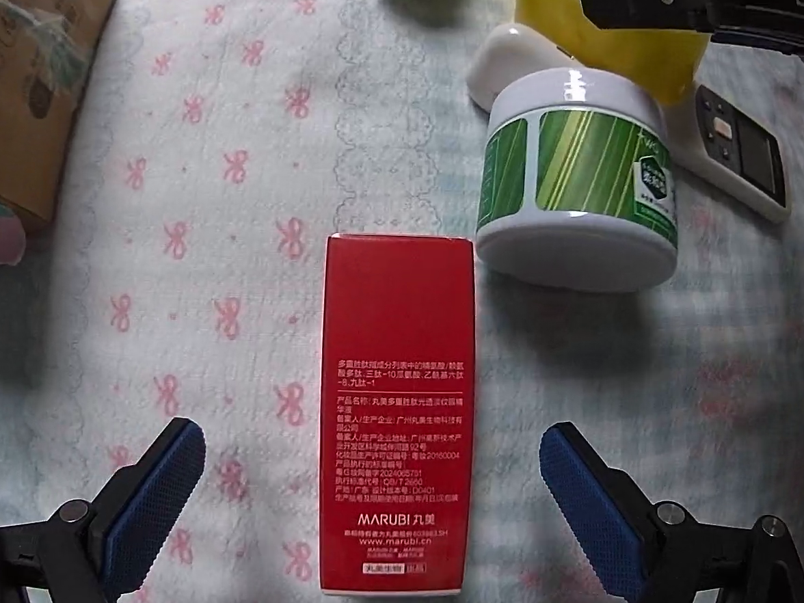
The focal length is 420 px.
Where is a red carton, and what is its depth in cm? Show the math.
Location: (398, 353)
Edges: (321, 414), (473, 417)
Apparent size = sqrt((473 - 321)^2 + (417 - 414)^2) = 152 px
True size: about 4.1 cm
Depth = focal length * true size / apparent size = 420 * 4.1 / 152 = 11.3 cm
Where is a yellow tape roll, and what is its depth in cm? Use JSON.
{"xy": [656, 59], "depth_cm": 11.8}
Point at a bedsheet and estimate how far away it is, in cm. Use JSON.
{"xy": [269, 102], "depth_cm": 16.1}
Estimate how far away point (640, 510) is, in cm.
6.8
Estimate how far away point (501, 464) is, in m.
0.139
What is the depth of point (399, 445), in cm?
10.8
